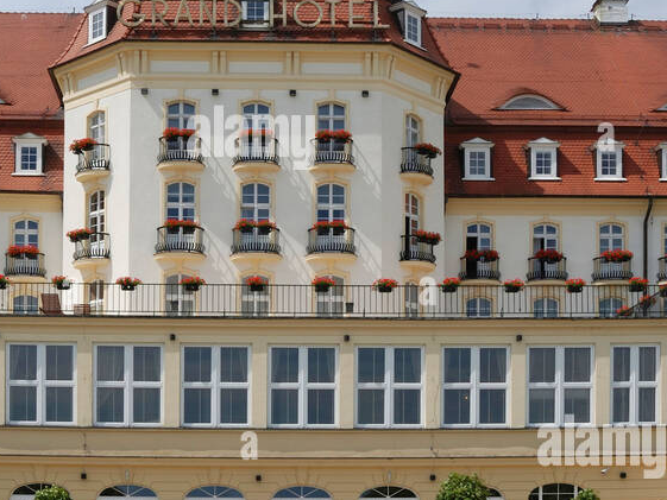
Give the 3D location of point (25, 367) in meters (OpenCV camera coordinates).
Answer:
(-8.65, 3.31, 43.25)

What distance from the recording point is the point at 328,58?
4962 centimetres

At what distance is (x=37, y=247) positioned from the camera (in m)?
53.5

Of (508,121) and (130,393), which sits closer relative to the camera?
(130,393)

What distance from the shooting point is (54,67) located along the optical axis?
51.6m

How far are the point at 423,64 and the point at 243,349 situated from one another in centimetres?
1309

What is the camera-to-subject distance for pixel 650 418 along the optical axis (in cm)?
4497

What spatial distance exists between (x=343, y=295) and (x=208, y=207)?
223 inches

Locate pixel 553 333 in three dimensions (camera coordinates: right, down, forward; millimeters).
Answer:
(6222, 2349, 44386)

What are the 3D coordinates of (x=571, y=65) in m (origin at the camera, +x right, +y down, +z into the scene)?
(9.16, -7.12, 60.01)

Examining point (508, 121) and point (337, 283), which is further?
point (508, 121)

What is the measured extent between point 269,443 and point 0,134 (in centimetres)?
1832

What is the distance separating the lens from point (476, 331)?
44.1 metres

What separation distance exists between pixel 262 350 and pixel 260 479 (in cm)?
354

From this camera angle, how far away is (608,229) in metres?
55.5

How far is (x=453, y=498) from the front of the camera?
41559 millimetres

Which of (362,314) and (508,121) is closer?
(362,314)

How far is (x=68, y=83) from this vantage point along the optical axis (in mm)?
52016

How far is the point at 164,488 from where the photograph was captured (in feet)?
141

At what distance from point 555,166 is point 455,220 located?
4235 millimetres

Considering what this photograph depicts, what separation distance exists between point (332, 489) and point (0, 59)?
79.3ft
